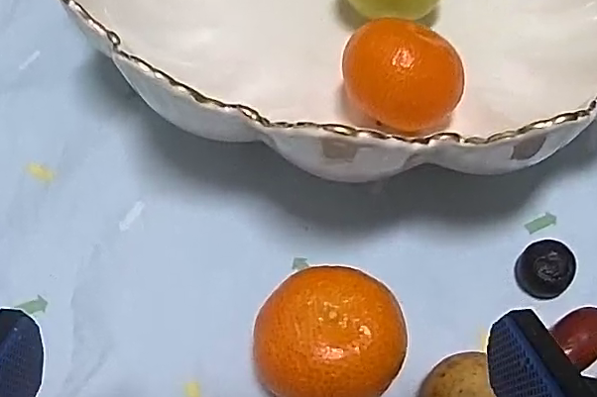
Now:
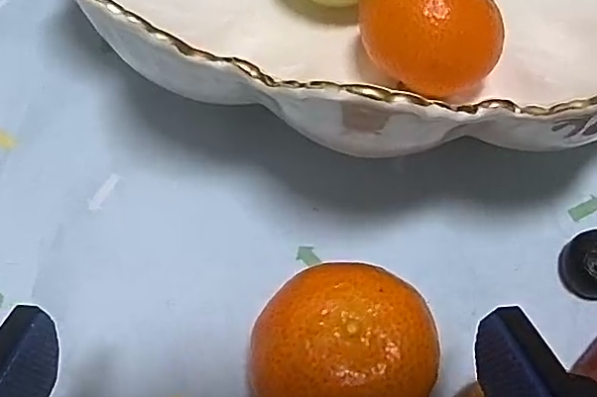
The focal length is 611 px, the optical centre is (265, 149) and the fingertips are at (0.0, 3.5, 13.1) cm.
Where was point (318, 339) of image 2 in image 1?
[305, 323]
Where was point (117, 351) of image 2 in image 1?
[144, 345]
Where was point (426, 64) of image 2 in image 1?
[394, 105]
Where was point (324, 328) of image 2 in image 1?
[310, 314]
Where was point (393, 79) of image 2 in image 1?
[369, 118]
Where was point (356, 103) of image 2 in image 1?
[331, 138]
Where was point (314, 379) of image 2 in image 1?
[302, 354]
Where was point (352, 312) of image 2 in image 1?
[332, 302]
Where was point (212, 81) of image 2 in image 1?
[222, 123]
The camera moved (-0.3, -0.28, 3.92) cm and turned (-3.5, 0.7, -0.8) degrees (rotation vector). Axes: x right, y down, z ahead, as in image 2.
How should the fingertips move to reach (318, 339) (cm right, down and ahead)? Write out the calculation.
Same point in image 1: (305, 323)
Lens distortion: small
With the camera's turn undone = (305, 323) rotated by (3.5, -0.7, 0.8) degrees = (295, 284)
Disparity in y = 284 - 339 = -55 px
Pixels from centre = 284 - 149 = 135 px
Depth = (focal length * move down - pixels from centre * move ahead) / disparity = (611 * (-0.28) - 135 * 3.92) / (-55) = (-171.08 - 529.2) / (-55) = -700.28 / (-55) = 12.7 cm
Right of the camera ≈ 1.1 cm
Down from the camera ≈ 4.1 cm
From the fingertips = (right, down, depth) - fingertips = (1.1, 4.1, 12.7) - (0.0, 3.5, 13.1) = (1.1, 0.6, -0.4) cm
Between the fingers? yes
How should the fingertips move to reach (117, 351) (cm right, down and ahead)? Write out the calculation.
Same point in image 1: (144, 345)
Lens distortion: large, but it mostly cancels out here
With the camera's turn undone = (144, 345) rotated by (3.5, -0.7, 0.8) degrees = (136, 303)
Disparity in y = 303 - 351 = -48 px
Pixels from centre = 303 - 149 = 154 px
Depth = (focal length * move down - pixels from centre * move ahead) / disparity = (611 * (-0.28) - 154 * 3.92) / (-48) = (-171.08 - 603.68) / (-48) = -774.76 / (-48) = 16.1 cm
Right of the camera ≈ -4.1 cm
Down from the camera ≈ 5.7 cm
From the fingertips = (right, down, depth) - fingertips = (-4.1, 5.7, 16.1) - (0.0, 3.5, 13.1) = (-4.1, 2.2, 3.0) cm
Between the fingers? no
